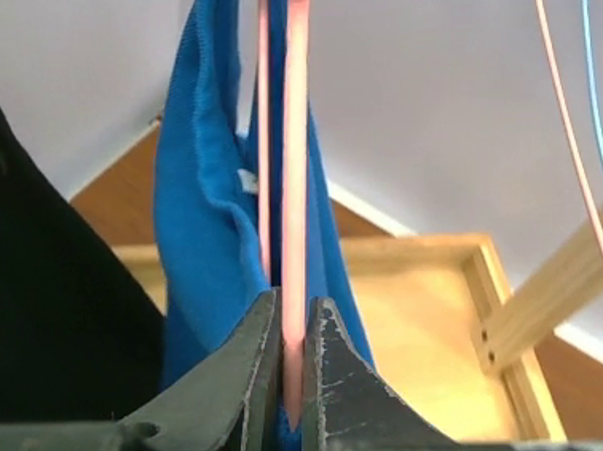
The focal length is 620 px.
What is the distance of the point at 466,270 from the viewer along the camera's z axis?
26.51 inches

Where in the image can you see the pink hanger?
[295,112]

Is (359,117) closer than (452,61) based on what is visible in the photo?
No

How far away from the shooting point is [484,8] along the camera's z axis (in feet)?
1.711

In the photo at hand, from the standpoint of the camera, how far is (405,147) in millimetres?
666

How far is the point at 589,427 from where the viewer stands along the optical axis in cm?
61.5

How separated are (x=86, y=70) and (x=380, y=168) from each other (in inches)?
12.77

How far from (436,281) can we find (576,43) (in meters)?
0.284

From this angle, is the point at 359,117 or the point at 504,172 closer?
the point at 504,172

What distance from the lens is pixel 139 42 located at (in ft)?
2.175

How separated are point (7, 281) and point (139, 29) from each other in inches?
15.62

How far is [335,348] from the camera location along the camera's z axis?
0.109 meters

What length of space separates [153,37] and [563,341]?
0.558m

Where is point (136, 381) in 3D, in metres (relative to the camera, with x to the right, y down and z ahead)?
(-0.111, 0.106, 0.428)

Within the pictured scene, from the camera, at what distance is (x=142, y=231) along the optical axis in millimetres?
645

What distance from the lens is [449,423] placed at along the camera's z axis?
1.906ft

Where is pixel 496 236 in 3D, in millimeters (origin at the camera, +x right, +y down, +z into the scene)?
(217, 12, 681)

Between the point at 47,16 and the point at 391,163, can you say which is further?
the point at 391,163
